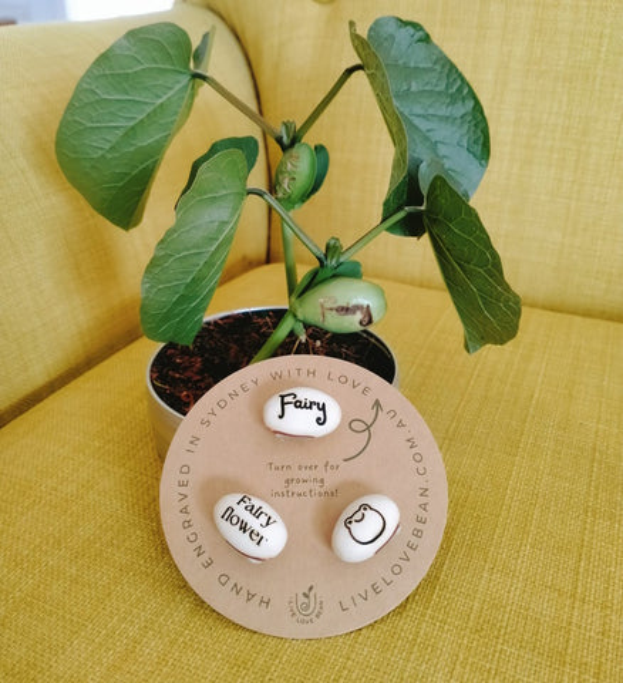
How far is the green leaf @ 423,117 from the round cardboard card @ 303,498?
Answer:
13.8 centimeters
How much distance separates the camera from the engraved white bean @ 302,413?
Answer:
32.6 centimeters
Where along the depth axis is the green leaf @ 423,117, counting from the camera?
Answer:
35.6 centimeters
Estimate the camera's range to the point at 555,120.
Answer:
49.7 centimeters
